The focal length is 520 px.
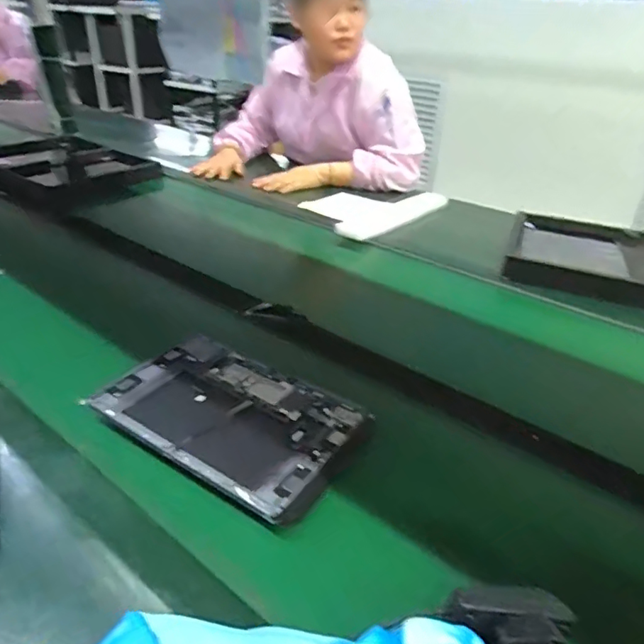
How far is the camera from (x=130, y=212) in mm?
1271

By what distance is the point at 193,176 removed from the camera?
1.32m

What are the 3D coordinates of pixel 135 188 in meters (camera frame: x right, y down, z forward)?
(-0.460, -0.329, 1.289)

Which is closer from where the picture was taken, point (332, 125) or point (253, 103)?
point (332, 125)

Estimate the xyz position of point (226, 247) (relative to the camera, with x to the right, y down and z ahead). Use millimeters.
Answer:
(-249, -196, 1369)

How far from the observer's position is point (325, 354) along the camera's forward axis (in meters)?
0.72

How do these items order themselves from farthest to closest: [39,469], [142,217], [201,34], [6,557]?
[142,217]
[201,34]
[39,469]
[6,557]

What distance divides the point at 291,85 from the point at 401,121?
0.35 m

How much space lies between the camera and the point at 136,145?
1.82m

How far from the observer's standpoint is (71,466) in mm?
507

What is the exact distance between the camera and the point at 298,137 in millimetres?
1427

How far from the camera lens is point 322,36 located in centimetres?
129.3

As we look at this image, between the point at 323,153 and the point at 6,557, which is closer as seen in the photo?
the point at 6,557

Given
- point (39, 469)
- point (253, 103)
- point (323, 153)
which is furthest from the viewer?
point (253, 103)

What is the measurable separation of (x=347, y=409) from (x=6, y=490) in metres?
0.33

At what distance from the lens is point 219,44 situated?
3.668 feet

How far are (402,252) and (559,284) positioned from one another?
28.3 cm

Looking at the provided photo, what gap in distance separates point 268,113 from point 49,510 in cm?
128.1

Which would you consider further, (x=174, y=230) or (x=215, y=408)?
(x=174, y=230)

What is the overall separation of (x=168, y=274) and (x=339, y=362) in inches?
18.85

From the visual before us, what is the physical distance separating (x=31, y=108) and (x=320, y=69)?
128.4cm

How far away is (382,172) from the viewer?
132.6cm

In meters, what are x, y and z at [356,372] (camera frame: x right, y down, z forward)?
(0.045, 0.067, 0.692)
